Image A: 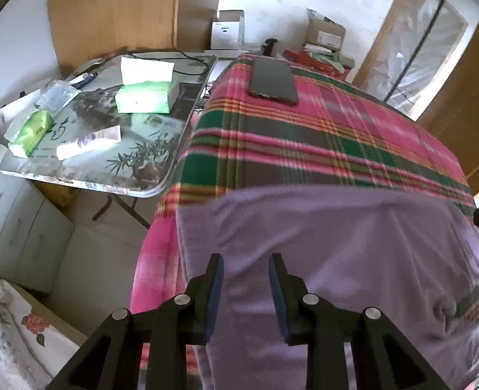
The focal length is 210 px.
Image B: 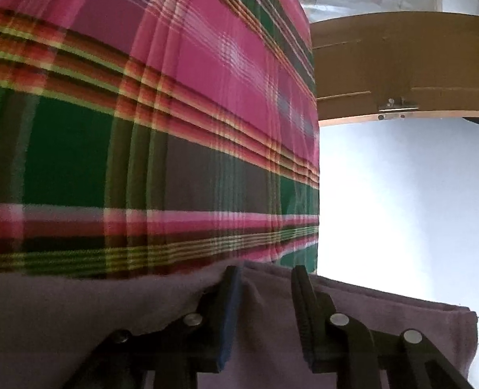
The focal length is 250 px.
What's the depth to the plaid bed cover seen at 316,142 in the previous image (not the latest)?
25.5 cm.
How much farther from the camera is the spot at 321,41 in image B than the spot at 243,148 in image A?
104.8 cm.
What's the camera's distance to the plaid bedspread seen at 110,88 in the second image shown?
9.2 cm.
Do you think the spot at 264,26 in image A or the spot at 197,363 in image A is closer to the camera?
The spot at 197,363 in image A.
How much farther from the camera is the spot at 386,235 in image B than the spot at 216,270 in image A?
92.7 cm.
